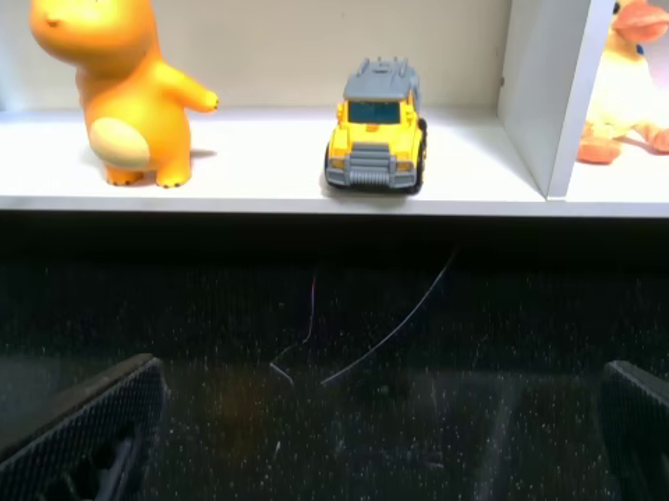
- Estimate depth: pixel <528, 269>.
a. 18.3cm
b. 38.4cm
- b. 38.4cm
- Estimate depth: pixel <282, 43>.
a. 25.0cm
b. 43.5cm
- b. 43.5cm
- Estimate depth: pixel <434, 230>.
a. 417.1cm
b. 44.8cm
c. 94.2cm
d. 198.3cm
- b. 44.8cm
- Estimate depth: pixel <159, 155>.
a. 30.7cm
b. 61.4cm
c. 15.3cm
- a. 30.7cm
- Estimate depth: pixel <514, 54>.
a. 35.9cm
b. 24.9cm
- a. 35.9cm
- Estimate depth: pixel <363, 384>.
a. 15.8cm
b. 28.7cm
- b. 28.7cm
